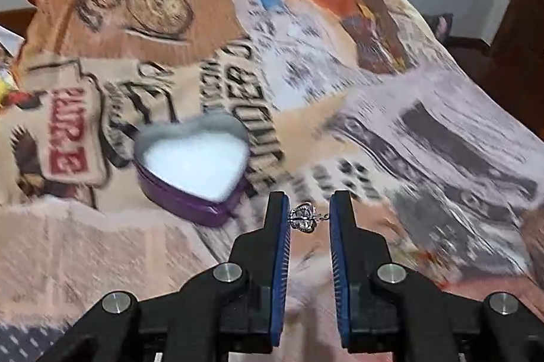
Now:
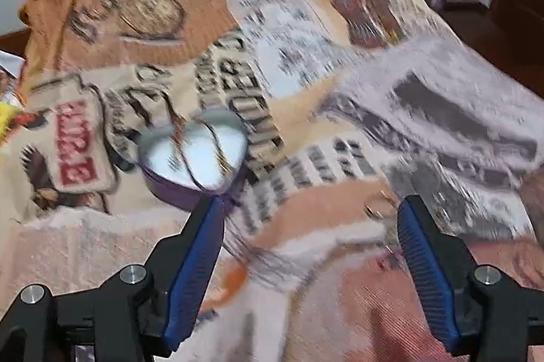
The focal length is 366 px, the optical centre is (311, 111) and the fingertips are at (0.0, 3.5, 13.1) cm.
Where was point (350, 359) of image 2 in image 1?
out of view
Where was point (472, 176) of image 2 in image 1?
[475, 210]
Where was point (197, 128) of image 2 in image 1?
[198, 132]
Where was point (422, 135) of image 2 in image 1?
[427, 165]
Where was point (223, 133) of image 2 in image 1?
[225, 140]
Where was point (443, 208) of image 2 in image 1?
[447, 240]
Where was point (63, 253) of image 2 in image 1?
[44, 243]
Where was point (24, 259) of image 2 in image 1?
[1, 244]
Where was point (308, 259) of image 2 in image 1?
[307, 281]
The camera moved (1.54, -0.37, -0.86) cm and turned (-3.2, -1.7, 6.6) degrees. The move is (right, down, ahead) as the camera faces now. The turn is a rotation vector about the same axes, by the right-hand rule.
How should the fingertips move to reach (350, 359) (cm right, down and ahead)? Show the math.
Same point in image 1: out of view, so can't triangulate
Depth ≈ 14.9 cm
Right of the camera ≈ 1.9 cm
Down from the camera ≈ 12.3 cm
Offset = (right, down, depth) − fingertips = (1.9, 12.3, 14.9) − (0.0, 3.5, 13.1) = (1.9, 8.8, 1.8) cm
Between the fingers? no
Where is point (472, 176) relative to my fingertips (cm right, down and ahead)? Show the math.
Same point in image 1: (475, 210)
Lens distortion: too large to triangulate
Depth ≈ 26.5 cm
Right of the camera ≈ 12.7 cm
Down from the camera ≈ 5.1 cm
Offset = (right, down, depth) − fingertips = (12.7, 5.1, 26.5) − (0.0, 3.5, 13.1) = (12.7, 1.6, 13.4) cm
Between the fingers? no
